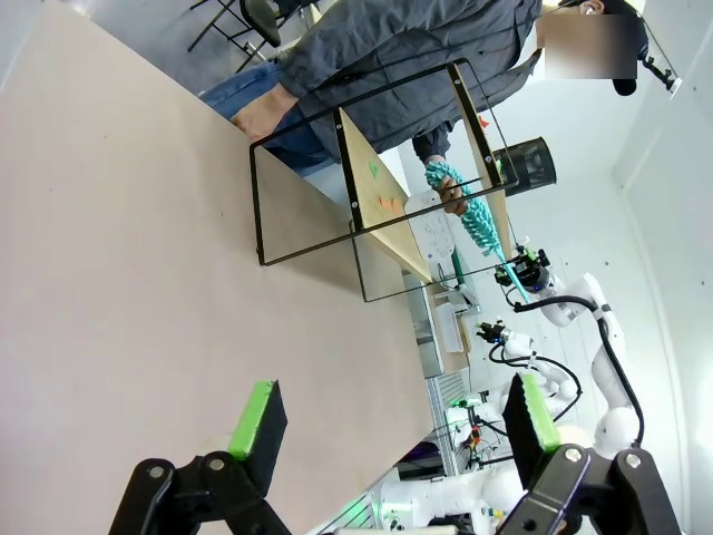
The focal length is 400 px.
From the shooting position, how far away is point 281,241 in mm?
635

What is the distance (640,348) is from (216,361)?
12.245ft

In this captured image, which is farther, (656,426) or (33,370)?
(656,426)

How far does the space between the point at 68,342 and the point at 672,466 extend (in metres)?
4.27

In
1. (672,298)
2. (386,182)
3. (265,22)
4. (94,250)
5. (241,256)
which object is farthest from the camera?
(672,298)

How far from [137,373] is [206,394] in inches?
3.57

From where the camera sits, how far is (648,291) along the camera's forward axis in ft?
9.77

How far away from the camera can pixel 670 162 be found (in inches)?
85.12

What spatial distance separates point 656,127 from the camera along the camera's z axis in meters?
2.15

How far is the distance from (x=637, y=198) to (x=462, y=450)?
2602 mm

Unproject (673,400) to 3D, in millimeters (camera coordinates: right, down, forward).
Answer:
(2863, 1147, 2710)

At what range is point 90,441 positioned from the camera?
24.7cm

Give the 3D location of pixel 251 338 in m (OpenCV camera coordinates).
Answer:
(-0.132, 0.081, 0.492)

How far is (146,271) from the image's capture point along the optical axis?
360 mm

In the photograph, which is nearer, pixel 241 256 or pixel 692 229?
pixel 241 256

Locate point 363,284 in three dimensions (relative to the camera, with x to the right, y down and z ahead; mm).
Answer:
(17, 26, 946)

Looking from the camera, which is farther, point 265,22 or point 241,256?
point 265,22

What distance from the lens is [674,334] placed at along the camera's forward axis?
2.77 meters

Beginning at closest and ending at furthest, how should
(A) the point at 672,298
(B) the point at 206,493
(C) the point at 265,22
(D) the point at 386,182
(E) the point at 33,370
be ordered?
(B) the point at 206,493 → (E) the point at 33,370 → (D) the point at 386,182 → (C) the point at 265,22 → (A) the point at 672,298

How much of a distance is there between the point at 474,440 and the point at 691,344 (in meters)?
2.14

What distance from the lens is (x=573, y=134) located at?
8.524ft

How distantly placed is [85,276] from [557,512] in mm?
355

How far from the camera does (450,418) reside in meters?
2.00
